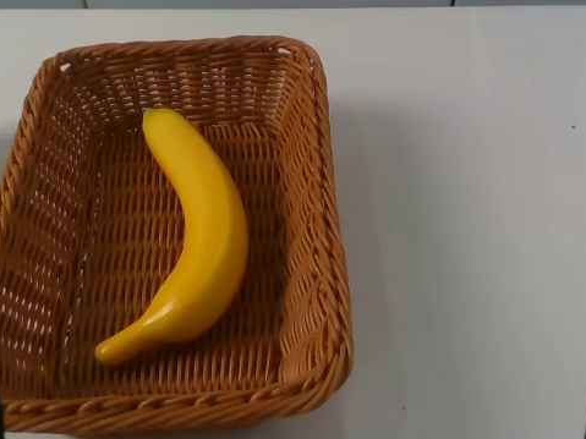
What depth does the camera see the surface at [277, 434] at?
Approx. 39.8 cm
Taking depth into account, what's the distance between the surface at [354, 423] and the surface at [277, 434]?
Approx. 4.2 cm
When you look at this photo, can you tell me which of the two, the surface at [354, 207] or the surface at [261, 308], is positioned farther away from the camera that took it?
The surface at [354, 207]
From where this photo was taken, how far away is the surface at [212, 380]?
Approx. 40.8 cm
The surface at [262, 390] or the surface at [293, 323], which one's closer?
The surface at [262, 390]
More than 20 cm between the camera and the surface at [354, 423]?
Yes
